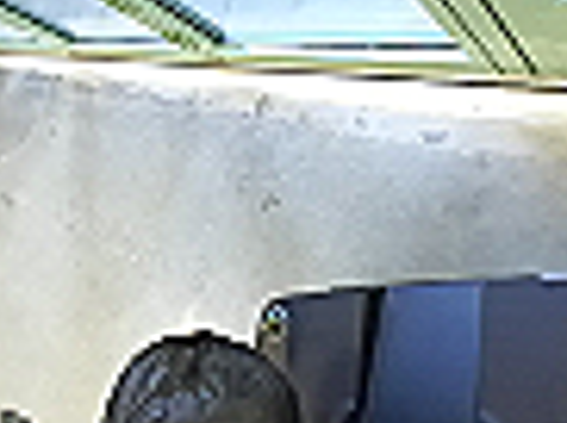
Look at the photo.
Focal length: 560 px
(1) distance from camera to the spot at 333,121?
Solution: roughly 4.3 ft
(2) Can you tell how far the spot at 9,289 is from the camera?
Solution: roughly 7.2 ft
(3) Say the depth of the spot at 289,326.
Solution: roughly 3.2 ft
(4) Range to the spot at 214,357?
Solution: roughly 2.2 ft
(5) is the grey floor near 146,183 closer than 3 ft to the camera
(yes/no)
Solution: no
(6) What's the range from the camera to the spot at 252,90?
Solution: roughly 5.0 ft
